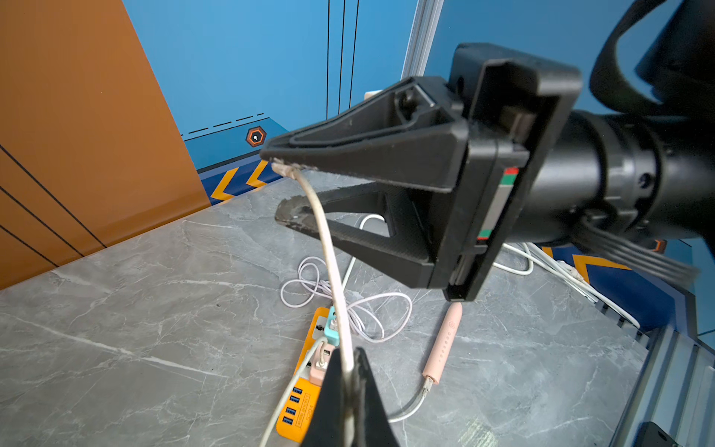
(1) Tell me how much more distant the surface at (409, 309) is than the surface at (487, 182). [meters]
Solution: The depth gap between the surface at (487, 182) and the farther surface at (409, 309) is 0.368 metres.
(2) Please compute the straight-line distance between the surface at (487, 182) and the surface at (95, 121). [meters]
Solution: The direct distance between the surface at (487, 182) and the surface at (95, 121) works out to 0.534 metres.
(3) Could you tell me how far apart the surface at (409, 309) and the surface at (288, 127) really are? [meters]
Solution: The surface at (409, 309) and the surface at (288, 127) sit about 0.454 metres from each other.
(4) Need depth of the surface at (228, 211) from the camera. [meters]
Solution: Seen from the camera, the surface at (228, 211) lies at a depth of 0.556 metres.
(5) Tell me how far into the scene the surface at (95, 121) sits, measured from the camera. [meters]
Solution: The camera sees the surface at (95, 121) at a depth of 0.375 metres.
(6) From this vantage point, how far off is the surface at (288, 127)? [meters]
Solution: Along the camera's viewing axis, the surface at (288, 127) is 0.587 metres out.
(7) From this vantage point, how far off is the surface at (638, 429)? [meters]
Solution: Relative to the camera, the surface at (638, 429) sits at a depth of 0.367 metres.
